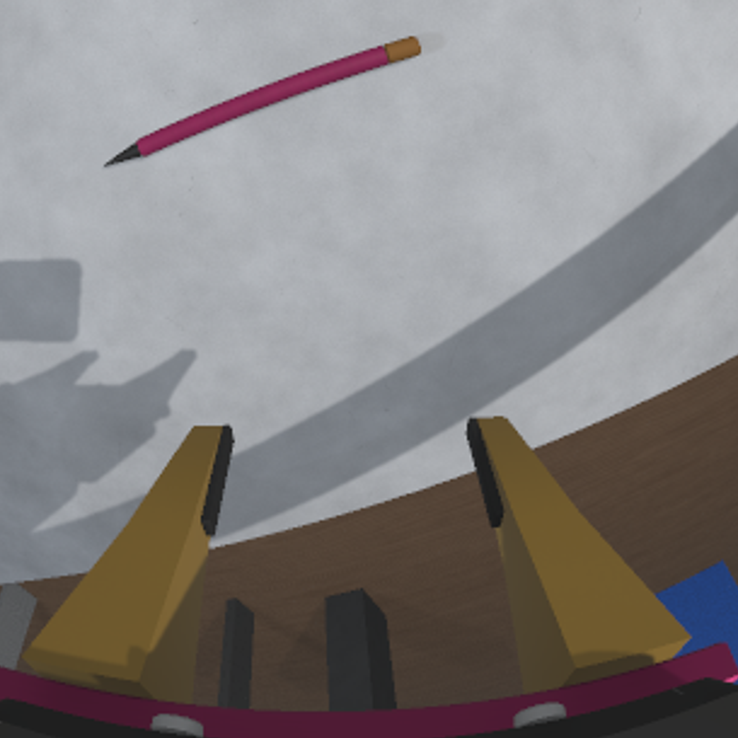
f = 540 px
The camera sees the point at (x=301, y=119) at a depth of 20 cm.
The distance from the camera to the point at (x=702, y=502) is 187 cm.
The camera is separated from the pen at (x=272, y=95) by 18 cm.
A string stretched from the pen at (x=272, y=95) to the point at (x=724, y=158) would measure 22 cm.
